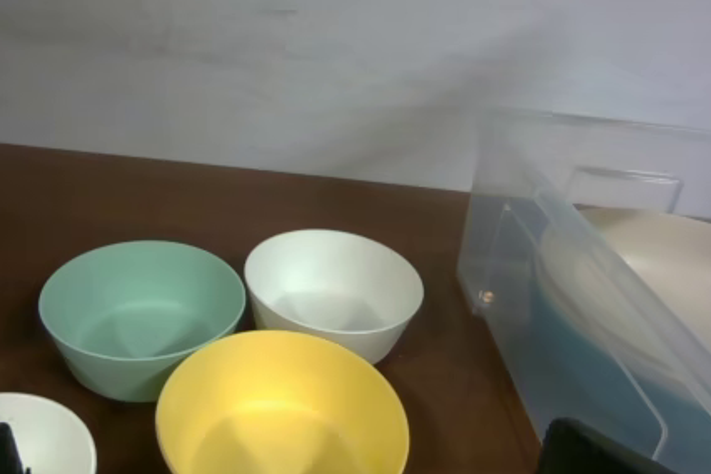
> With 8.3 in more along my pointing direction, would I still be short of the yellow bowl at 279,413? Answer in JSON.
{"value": false}
